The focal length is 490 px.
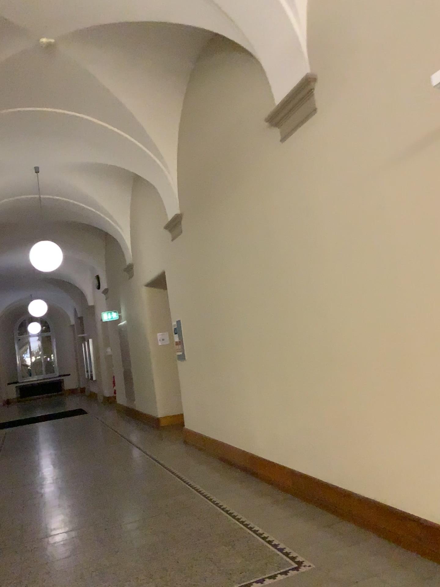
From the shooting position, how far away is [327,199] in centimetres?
356

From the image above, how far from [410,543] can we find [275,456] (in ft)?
5.84

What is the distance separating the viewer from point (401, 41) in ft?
9.13

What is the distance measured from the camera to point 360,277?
3.31m

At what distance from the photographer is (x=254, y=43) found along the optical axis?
3.95 metres

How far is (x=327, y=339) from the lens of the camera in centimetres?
373

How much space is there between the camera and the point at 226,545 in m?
3.40

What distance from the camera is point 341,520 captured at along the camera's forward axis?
11.8ft

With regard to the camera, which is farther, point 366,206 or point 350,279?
point 350,279

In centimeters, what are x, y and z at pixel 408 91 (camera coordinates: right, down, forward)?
(107, -111, 277)

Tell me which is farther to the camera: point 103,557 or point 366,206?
point 103,557

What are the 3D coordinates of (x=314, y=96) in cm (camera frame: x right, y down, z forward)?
(71, -142, 362)

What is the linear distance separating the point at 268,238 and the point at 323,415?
5.31ft

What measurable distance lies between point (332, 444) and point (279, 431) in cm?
85

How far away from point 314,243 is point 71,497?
11.4 feet

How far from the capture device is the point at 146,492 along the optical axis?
4801 mm

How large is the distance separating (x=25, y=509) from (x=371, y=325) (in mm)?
3694

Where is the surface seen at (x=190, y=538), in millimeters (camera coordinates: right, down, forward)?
(-213, 1864, 3604)

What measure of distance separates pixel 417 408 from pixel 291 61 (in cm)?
278

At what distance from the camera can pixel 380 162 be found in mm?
3020
